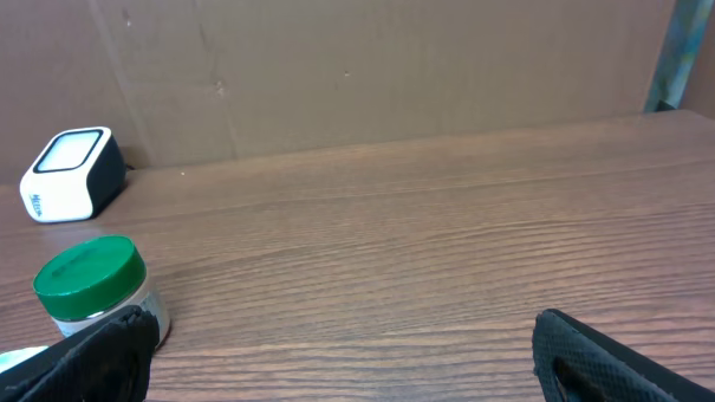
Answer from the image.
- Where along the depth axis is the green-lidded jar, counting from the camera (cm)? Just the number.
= 25.8
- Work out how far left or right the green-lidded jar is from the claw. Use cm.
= left by 17.6
